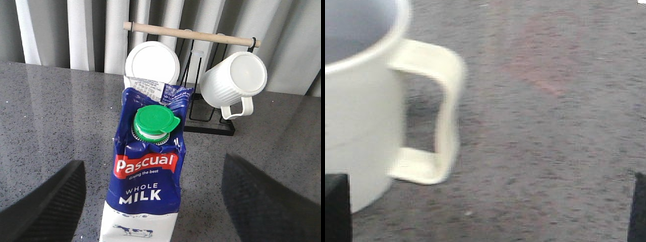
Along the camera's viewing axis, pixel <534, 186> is twenty-six centimetres out.
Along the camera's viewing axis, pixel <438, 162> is twenty-four centimetres out.
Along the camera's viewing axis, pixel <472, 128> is twenty-nine centimetres out.
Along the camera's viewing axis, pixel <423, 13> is thirty-six centimetres out.
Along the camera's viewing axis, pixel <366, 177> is twenty-two centimetres out.
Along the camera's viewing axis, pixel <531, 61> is thirty-three centimetres out.
